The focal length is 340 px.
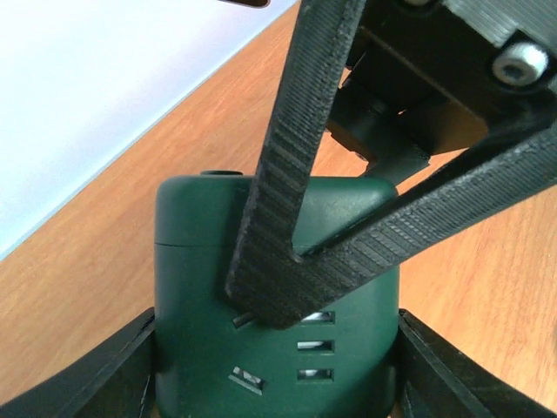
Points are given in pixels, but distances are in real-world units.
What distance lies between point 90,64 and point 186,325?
1.471ft

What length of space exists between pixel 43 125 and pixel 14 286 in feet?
0.624

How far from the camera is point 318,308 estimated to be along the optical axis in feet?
0.224

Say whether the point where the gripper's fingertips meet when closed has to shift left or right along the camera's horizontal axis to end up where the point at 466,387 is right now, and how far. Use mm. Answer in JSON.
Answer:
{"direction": "right", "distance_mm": 32}

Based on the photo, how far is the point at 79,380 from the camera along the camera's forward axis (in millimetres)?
58

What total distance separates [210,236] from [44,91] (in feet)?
1.400

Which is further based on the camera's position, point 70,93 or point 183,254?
point 70,93

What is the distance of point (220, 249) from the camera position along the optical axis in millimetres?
73

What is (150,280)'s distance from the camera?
0.361 meters

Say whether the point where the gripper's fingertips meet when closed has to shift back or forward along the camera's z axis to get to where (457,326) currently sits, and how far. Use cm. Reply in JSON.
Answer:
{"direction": "forward", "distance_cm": 19.1}

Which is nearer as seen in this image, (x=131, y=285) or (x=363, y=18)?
(x=363, y=18)

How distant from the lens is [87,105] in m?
0.434

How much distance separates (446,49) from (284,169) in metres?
0.038

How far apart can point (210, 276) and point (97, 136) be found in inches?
18.40

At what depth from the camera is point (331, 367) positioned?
0.073 metres

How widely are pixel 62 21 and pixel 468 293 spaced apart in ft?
1.642

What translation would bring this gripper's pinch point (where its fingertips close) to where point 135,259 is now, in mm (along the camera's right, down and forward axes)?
(-158, 26, 284)

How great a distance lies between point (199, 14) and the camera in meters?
0.509

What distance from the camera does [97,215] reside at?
16.78 inches

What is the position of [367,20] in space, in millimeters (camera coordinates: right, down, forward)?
(19, -38, 69)

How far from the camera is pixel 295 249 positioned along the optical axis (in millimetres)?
72

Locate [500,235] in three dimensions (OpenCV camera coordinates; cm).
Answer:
(21.8, 2.8, 32.7)

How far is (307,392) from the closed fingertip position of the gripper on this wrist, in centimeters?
2.4

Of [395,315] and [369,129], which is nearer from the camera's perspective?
[395,315]

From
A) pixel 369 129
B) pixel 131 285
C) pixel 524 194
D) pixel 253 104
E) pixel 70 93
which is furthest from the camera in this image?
pixel 253 104

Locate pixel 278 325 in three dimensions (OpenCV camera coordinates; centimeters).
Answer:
(0.1, 2.4, 7.0)

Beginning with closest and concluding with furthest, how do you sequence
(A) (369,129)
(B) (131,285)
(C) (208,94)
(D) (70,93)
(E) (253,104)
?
1. (A) (369,129)
2. (B) (131,285)
3. (D) (70,93)
4. (E) (253,104)
5. (C) (208,94)
